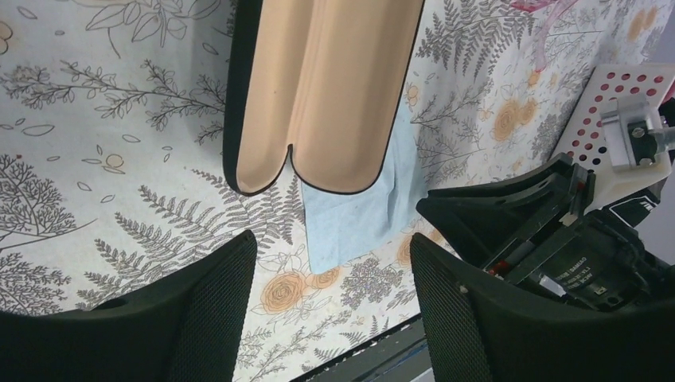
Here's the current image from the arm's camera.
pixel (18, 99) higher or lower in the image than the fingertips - Higher.
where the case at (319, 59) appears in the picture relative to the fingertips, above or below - Above.
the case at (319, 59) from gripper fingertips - 12.6 centimeters.
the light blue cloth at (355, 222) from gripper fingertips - 14.7 centimeters.
